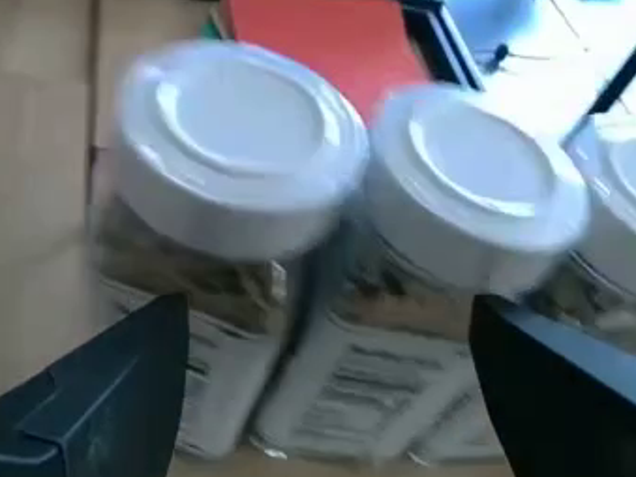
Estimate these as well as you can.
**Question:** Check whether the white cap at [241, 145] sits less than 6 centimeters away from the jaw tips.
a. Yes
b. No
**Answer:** a

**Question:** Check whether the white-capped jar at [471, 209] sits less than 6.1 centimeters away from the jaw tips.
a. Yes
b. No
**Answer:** a

